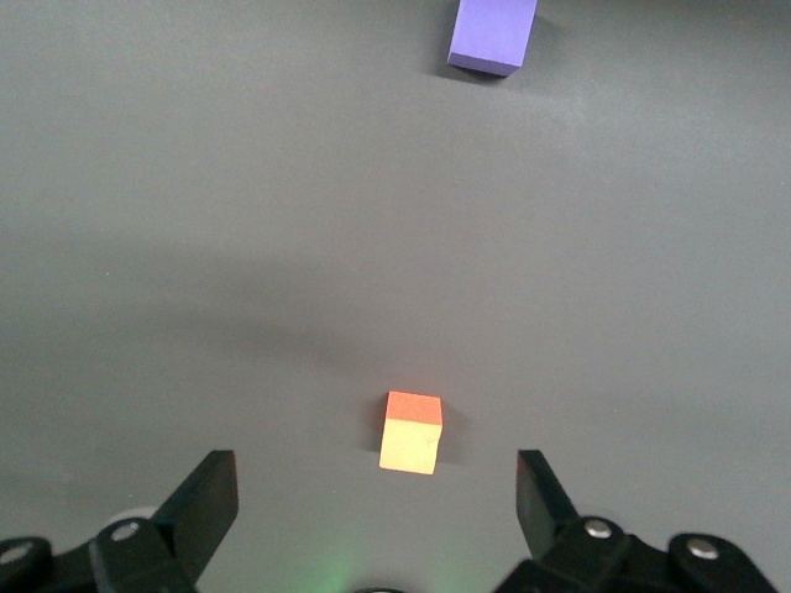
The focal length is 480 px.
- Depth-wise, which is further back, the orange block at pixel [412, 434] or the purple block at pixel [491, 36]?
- The orange block
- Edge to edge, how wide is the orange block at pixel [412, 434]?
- Approx. 63 millimetres
